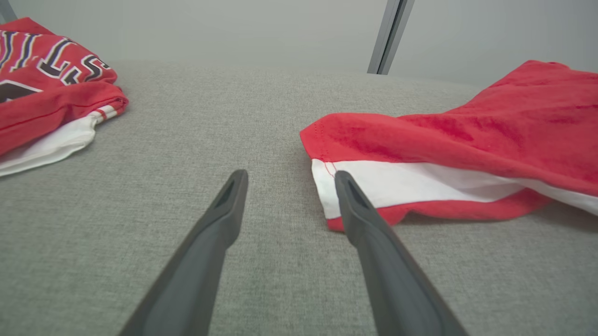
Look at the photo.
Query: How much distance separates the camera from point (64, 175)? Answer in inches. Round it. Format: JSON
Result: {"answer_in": 6}
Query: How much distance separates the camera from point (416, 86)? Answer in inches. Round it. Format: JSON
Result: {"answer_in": 13}
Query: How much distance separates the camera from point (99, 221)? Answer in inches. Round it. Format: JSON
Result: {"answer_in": 5}
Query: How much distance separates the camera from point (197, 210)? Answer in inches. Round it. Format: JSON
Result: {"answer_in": 6}
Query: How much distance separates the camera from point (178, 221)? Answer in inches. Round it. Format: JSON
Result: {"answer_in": 5}
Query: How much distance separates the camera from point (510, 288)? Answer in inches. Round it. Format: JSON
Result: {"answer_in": 5}
